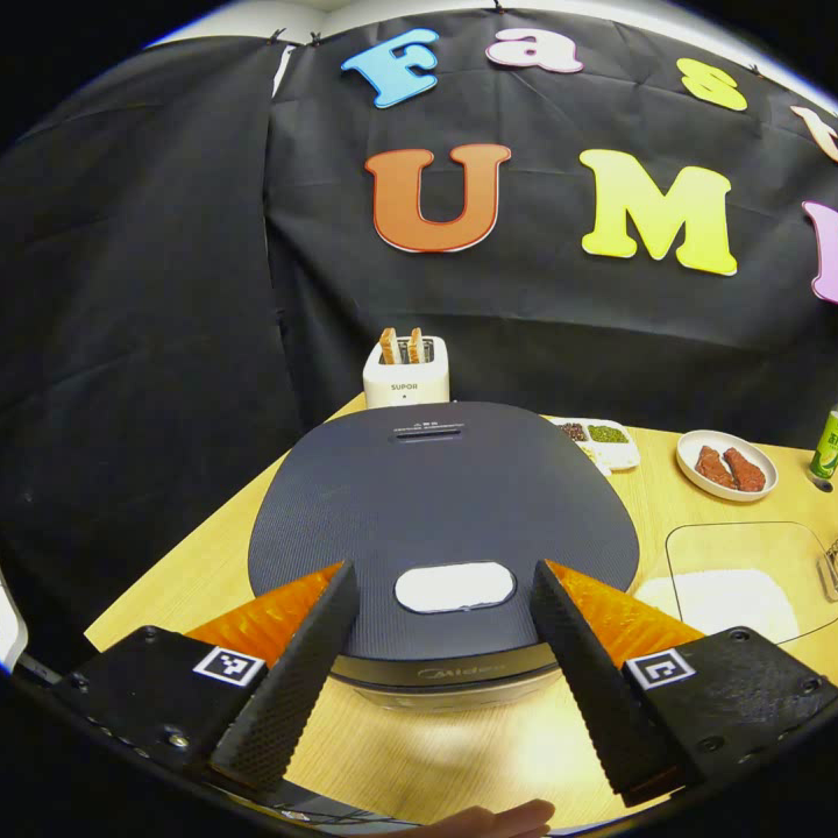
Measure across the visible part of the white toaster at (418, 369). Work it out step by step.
Physical size ≈ 11.1 cm
Endpoints: (364, 374), (448, 367)
Apparent size = sqrt((448 - 364)^2 + (374 - 367)^2) = 84 px
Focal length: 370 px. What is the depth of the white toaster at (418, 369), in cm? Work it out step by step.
Distance = focal length * physical size / apparent size = 370 * 11.1 / 84 = 48.9 cm
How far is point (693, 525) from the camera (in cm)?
37.6
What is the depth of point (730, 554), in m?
0.316
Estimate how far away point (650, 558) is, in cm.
33.9
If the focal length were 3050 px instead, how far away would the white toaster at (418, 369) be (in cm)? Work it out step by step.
Distance = focal length * physical size / apparent size = 3050 * 11.1 / 84 = 403.0 cm
